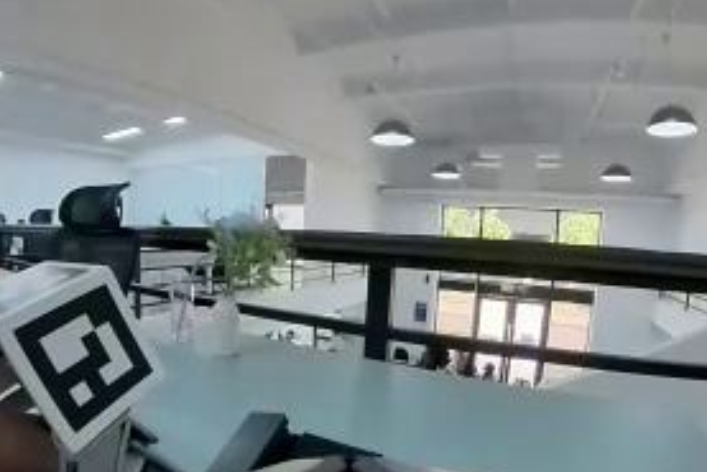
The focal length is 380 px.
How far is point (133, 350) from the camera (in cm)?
16.9
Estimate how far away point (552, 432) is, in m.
0.502
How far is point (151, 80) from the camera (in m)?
3.532
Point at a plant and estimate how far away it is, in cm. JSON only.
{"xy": [251, 246], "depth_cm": 77.6}
